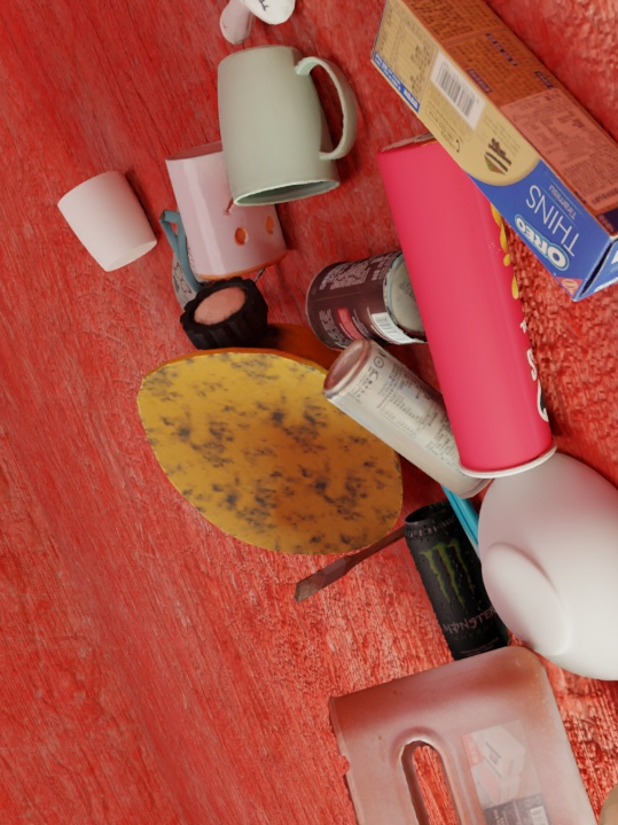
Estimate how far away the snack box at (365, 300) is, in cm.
77.5
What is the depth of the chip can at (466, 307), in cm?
68.9
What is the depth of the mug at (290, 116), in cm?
78.2
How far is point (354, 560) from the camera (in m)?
0.891
